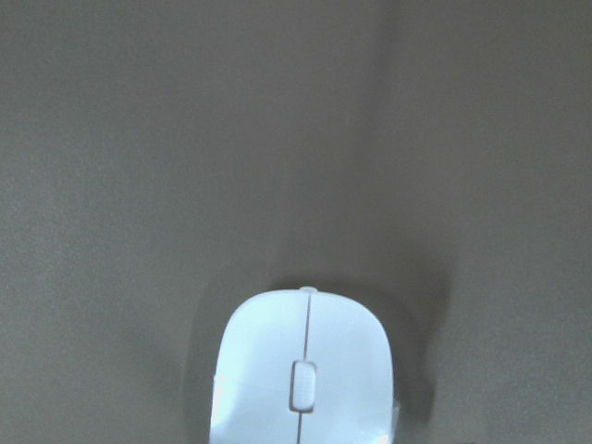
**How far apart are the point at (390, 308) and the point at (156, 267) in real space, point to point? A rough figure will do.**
4 inches

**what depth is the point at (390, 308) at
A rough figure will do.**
6 inches

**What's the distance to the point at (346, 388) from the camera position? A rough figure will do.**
6 inches

